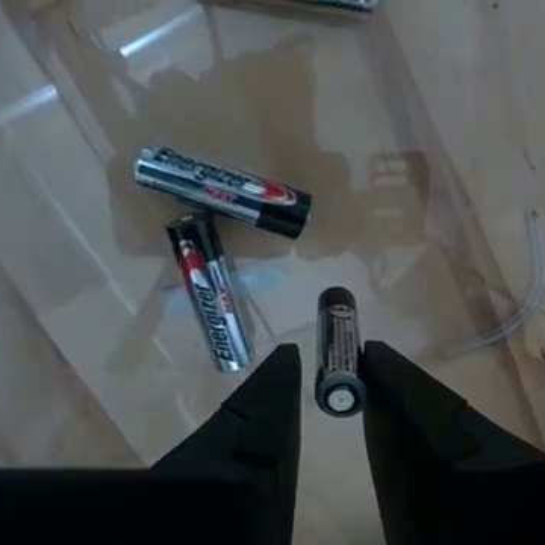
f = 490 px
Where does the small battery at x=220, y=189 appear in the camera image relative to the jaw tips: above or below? Above.
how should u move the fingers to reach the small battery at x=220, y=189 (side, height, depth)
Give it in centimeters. Left: 2.5 centimetres / up: 3.0 centimetres / forward: 3.8 centimetres.
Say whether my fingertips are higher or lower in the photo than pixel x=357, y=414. Higher.
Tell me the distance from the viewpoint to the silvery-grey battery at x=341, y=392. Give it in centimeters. About 9.0 centimetres.
